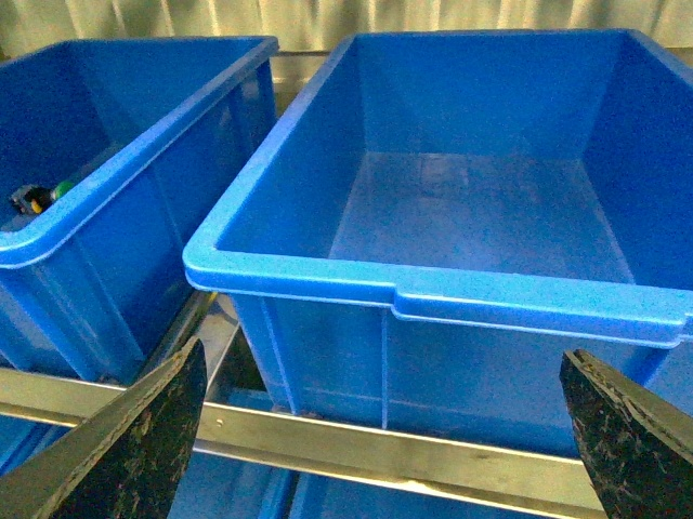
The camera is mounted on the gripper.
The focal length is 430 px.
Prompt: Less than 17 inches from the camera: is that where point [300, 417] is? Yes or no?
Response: yes

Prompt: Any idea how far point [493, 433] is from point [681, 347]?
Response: ~5.5 inches

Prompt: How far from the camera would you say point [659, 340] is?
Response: ~6.8 inches

